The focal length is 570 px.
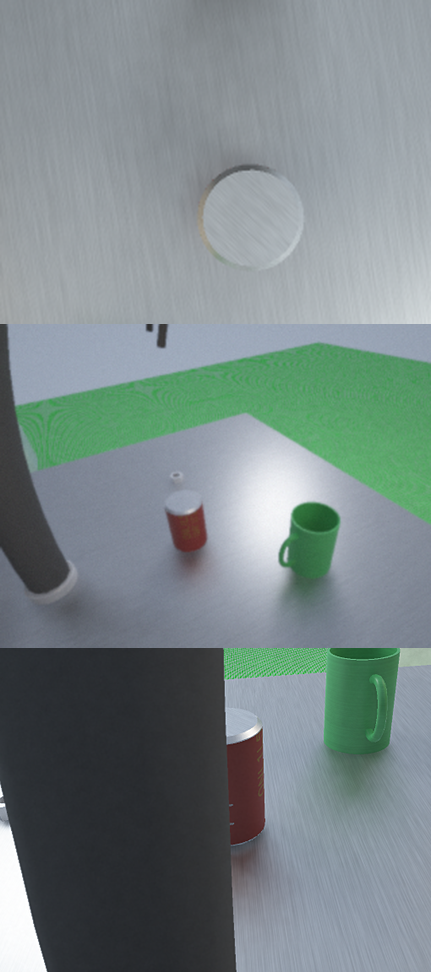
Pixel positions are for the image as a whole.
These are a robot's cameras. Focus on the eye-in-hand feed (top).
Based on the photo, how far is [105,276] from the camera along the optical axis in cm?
50.0

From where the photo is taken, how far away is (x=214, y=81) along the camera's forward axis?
19.92 inches

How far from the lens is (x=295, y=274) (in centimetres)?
49.8

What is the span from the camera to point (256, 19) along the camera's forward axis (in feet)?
1.67

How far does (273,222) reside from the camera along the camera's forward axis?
0.39m

